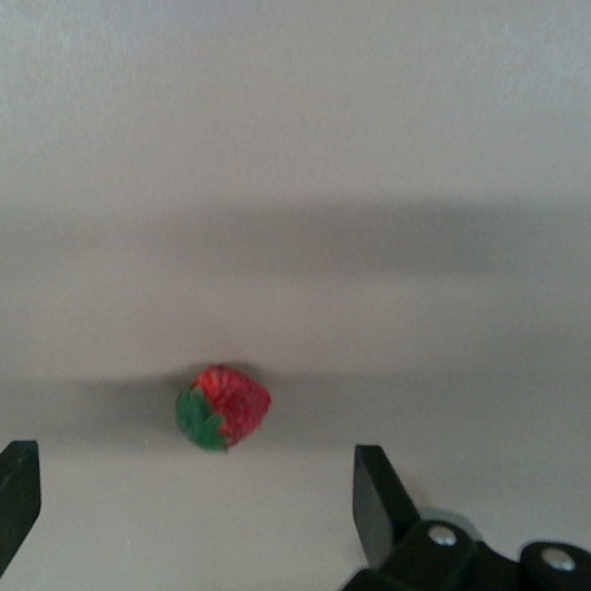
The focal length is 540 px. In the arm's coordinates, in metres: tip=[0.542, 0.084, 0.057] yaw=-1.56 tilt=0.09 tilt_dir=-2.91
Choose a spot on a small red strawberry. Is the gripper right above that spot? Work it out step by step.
Small red strawberry: pixel (226, 404)
Spot straight below the gripper: (205, 396)
Offset right in the image ≈ 0.007 m
Offset up in the image ≈ -0.003 m
Image right, in the arm's axes = (cos(yaw), sin(yaw)) = (cos(-1.56), sin(-1.56)) = (0.011, -1.000)
Image up, in the arm's axes = (-sin(yaw), cos(yaw)) = (1.000, 0.011)
Move = offset right · image right + offset up · image up = 0.007 · (0.011, -1.000) + (-0.003) · (1.000, 0.011) = (-0.003, -0.007) m
New position = tip + move = (0.542, 0.084) + (-0.003, -0.007) = (0.539, 0.077) m
Distance to move = √((-0.003)² + (-0.007)²) = 0.008 m
Lined up (within 0.02 m)? 0.008 < 0.02, so yes
